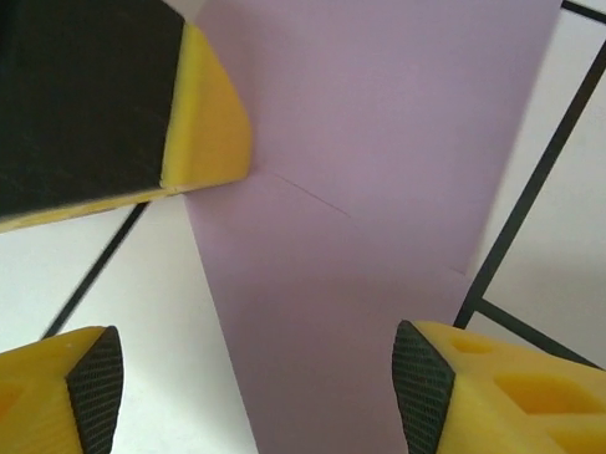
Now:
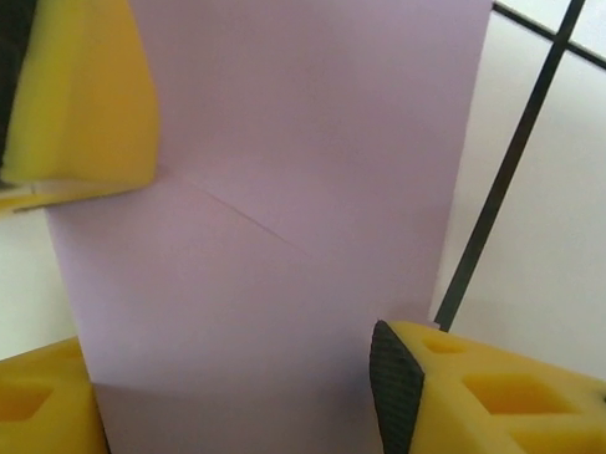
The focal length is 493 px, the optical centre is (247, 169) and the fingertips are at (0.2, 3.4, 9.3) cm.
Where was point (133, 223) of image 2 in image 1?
[238, 202]
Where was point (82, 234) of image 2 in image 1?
[205, 211]
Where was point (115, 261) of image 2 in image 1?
[226, 228]
